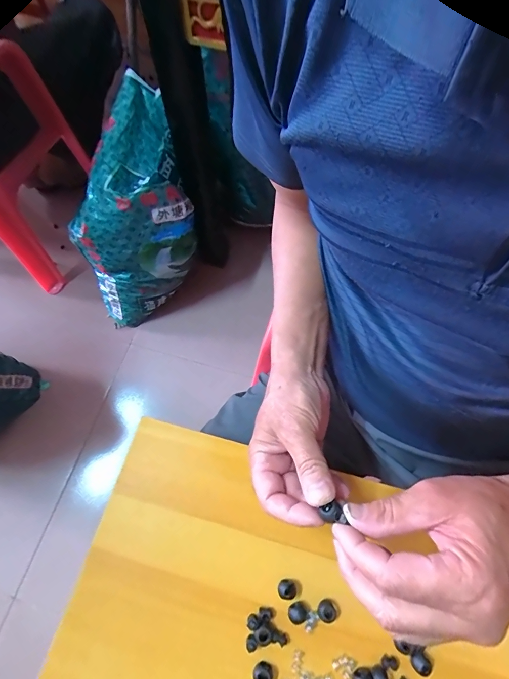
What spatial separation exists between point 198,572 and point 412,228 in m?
0.33

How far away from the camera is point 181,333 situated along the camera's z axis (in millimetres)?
909

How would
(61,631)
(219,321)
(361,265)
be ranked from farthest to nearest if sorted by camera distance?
(219,321) > (61,631) > (361,265)

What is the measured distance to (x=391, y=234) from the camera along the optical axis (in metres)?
0.21

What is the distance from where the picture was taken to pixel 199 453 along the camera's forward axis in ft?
1.10

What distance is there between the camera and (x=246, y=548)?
1.001 ft

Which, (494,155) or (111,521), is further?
(111,521)

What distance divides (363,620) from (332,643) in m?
0.03

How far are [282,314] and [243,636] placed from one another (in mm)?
284

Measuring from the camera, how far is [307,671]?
10.55 inches

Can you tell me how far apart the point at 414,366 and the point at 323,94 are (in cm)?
21.1

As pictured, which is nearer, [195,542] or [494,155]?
[494,155]

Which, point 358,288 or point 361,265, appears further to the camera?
point 358,288

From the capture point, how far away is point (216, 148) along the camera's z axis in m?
0.79

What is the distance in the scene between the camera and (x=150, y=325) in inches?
36.61

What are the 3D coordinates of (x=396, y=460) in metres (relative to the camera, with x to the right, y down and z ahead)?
(0.174, 0.149, 0.402)

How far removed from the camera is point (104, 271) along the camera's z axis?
0.78 m

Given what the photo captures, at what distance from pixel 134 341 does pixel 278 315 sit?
0.67 metres

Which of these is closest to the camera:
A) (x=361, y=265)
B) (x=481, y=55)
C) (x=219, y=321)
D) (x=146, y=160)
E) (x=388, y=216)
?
(x=481, y=55)

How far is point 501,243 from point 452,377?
0.13 meters

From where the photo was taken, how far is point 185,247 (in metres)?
0.77

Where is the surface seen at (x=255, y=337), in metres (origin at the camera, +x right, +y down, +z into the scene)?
(0.003, -0.005, 0.857)

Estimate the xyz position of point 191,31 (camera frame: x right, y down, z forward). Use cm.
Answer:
(-8.8, -43.2, 45.8)
